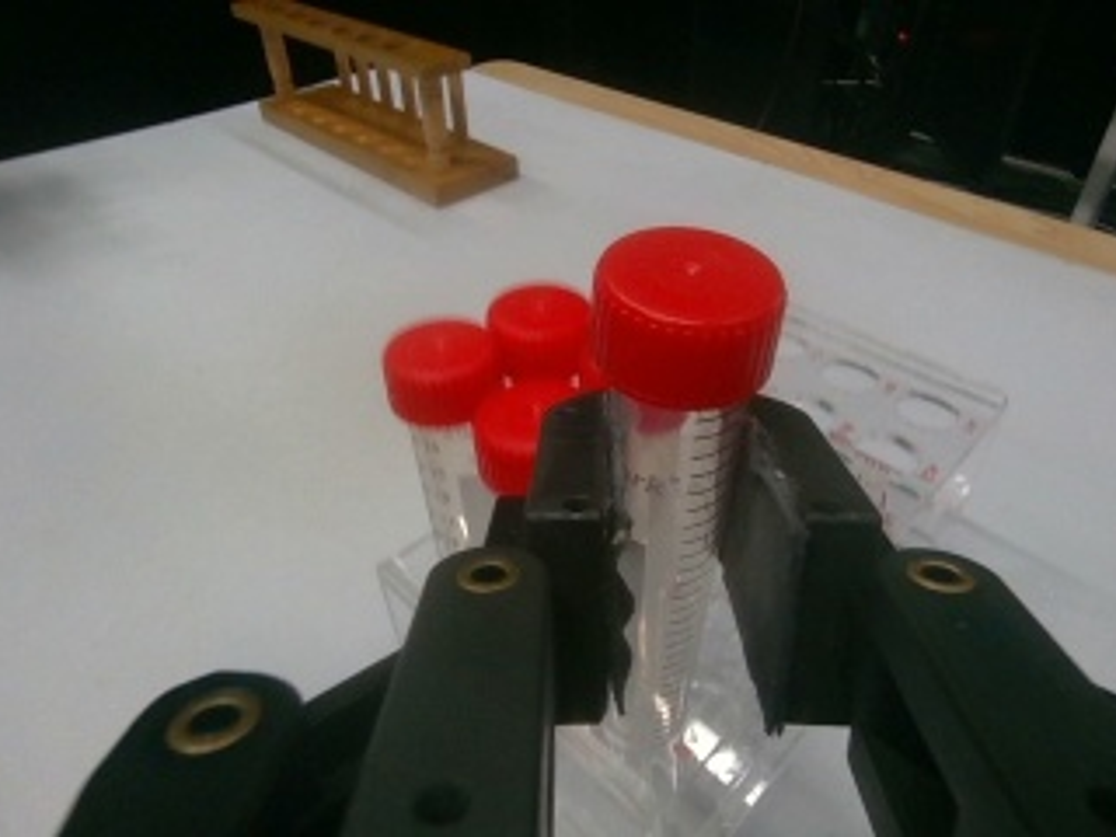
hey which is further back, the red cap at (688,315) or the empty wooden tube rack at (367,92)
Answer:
Looks like the empty wooden tube rack.
